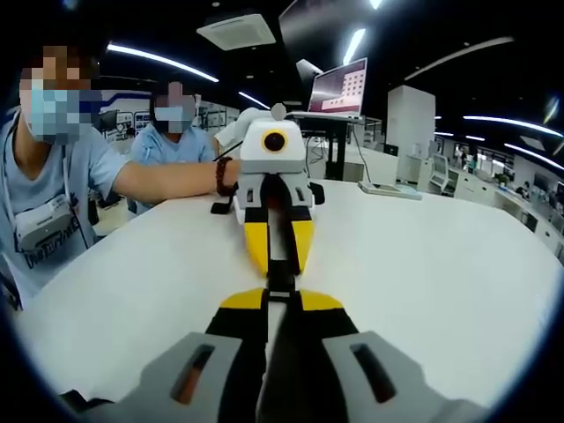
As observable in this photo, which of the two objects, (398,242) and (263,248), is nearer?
(263,248)

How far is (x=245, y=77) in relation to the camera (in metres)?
4.111

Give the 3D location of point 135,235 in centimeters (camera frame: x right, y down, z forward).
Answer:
(-19.9, 3.5, 19.4)

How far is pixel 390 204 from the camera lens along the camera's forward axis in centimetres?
32.0

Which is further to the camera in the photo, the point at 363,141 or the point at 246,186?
the point at 363,141

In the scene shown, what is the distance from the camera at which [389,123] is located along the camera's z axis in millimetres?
3935

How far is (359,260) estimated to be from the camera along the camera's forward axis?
17.1 cm

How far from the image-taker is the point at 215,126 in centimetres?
489.2

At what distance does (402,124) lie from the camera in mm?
3360

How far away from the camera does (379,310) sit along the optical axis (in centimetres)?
11.1

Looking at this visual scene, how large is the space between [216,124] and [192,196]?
5498 mm

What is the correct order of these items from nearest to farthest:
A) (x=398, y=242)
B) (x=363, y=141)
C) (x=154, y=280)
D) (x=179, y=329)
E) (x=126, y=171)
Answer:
(x=179, y=329) < (x=154, y=280) < (x=398, y=242) < (x=126, y=171) < (x=363, y=141)

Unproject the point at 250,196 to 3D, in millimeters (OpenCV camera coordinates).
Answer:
(-34, -16, 204)

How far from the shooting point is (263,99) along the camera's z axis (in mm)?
5068

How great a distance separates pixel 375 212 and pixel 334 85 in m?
0.590

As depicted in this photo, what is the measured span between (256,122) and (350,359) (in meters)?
0.221

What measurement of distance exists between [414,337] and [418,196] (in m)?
0.379

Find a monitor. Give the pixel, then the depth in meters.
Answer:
[337,88], 0.577 meters
